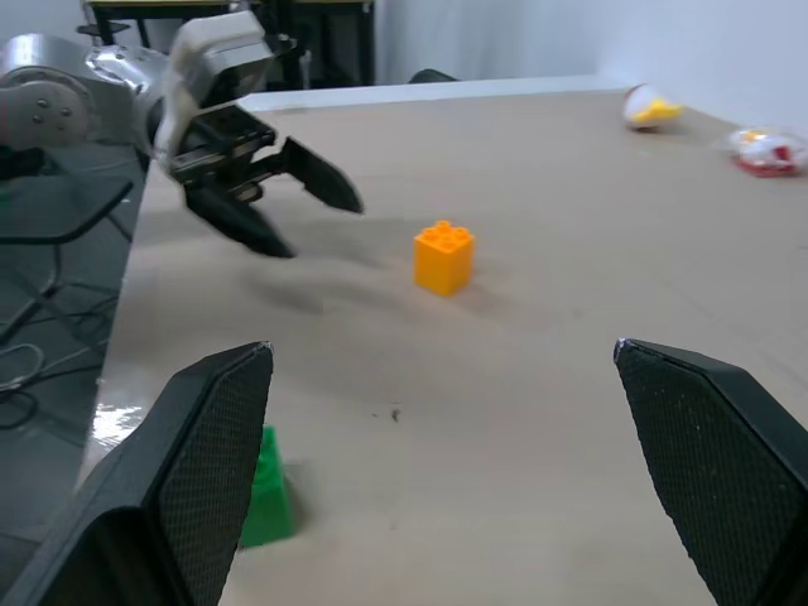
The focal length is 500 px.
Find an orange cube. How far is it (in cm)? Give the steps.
Location: (445, 246)
Edges: (444, 221), (444, 294)
Span in the image = 294 - 221 = 73 px
Real span ≈ 5.0 cm
Distance from the camera = focal length * real span / span in the image = 500 * 5.0 / 73 = 34.2 cm
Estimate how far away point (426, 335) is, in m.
0.312
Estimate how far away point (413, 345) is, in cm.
30.4
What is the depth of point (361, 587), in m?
0.189
